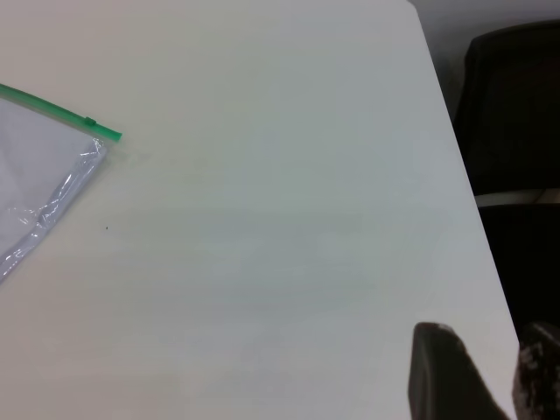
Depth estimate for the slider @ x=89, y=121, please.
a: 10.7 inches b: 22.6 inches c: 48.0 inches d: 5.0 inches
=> b
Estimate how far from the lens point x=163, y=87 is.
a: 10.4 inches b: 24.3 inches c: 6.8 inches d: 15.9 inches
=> b
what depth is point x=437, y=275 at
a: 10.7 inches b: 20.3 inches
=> b
